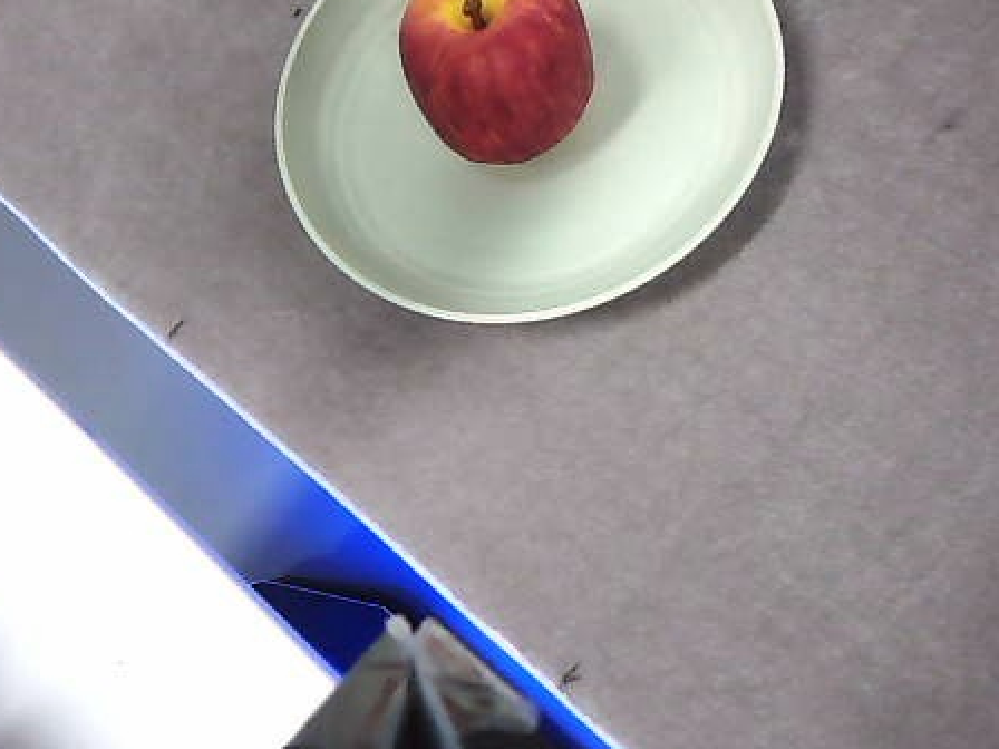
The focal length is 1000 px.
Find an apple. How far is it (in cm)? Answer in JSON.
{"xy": [493, 41], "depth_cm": 35.7}
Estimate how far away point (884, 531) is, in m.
0.348
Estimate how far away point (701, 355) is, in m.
0.379
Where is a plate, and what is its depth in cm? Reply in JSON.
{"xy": [554, 235], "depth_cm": 40.2}
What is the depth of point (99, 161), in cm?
46.7
